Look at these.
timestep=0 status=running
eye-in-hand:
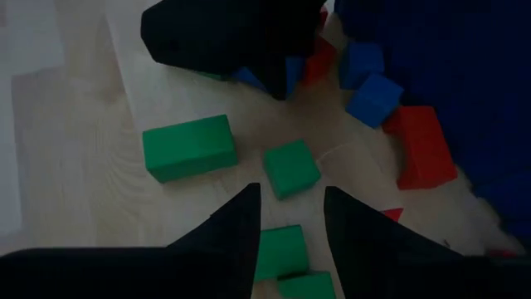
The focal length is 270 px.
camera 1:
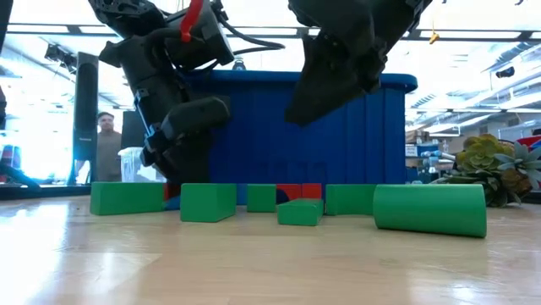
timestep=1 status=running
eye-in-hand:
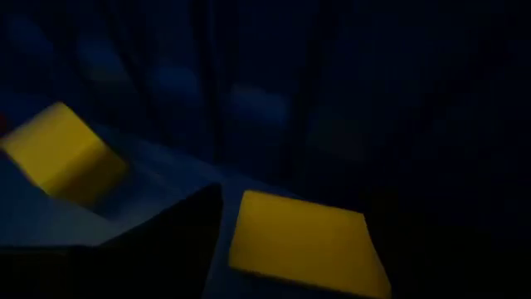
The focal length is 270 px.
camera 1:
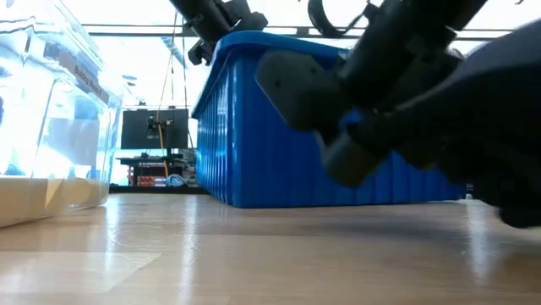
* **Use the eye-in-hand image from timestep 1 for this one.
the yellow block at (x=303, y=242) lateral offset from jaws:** Right by 0.3 cm
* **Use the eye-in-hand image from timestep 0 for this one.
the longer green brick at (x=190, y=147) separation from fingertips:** 10.2 cm
